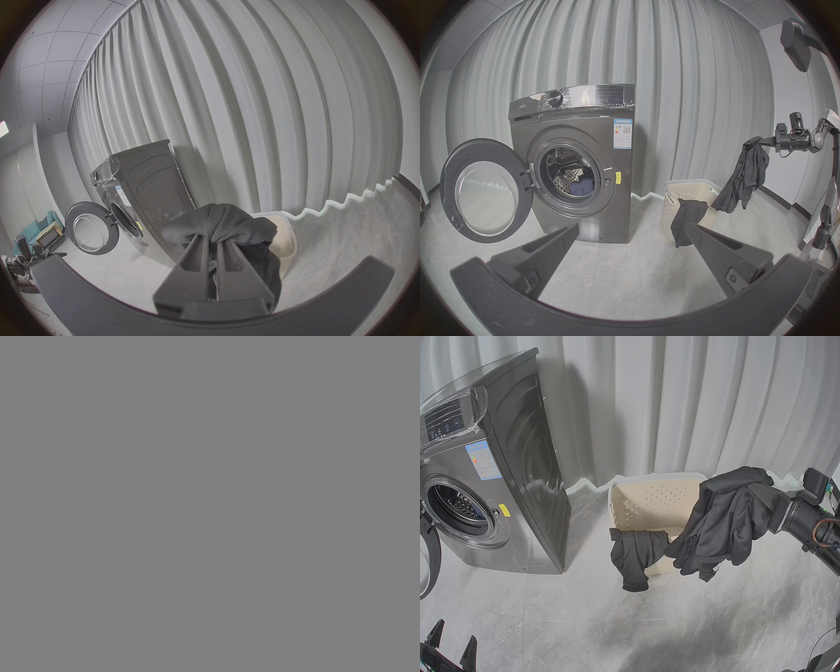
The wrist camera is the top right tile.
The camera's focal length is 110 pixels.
Prompt: Quick one: depth of the spot at <619, 135>, in inches? Leave out the unit.
Response: 16.1

Prompt: the depth at the drum seen at <575, 181>, in inches? Leave out the unit.
Response: 28.4

Prompt: Which is the closer of the two, the spot at <585, 71> or the spot at <558, 219>?
Response: spot at <558, 219>

Prompt: I need to know which is nearer the camera, the spot at <646, 111> or the spot at <672, 173>.
Response: spot at <646, 111>

Prompt: Camera distance of the spot at <607, 270>, in inches? Leave out the unit.
Response: 18.9

Prompt: What's the camera's distance to the spot at <667, 177>, in inches? Leave out the unit.
Response: 42.4

Prompt: Not the pixel distance, the real one: how far is the spot at <672, 173> from the drum seen at <575, 181>, in inches? Leave out the unit.
Response: 35.7

